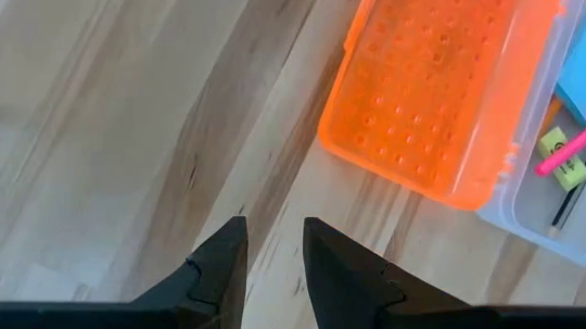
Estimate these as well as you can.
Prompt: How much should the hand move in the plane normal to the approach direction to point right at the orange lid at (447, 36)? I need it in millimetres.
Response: It's 146mm right and 64mm up.

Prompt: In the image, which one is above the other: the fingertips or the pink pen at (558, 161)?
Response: The pink pen at (558, 161) appears above the fingertips in the image.

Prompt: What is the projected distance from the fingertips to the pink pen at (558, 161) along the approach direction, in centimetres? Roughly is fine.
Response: 16cm forward.

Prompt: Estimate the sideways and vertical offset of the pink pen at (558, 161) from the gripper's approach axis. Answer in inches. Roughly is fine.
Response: Move 9in right and 1in down.

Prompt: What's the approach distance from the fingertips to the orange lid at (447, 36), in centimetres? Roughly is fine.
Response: The orange lid at (447, 36) is 20cm ahead.

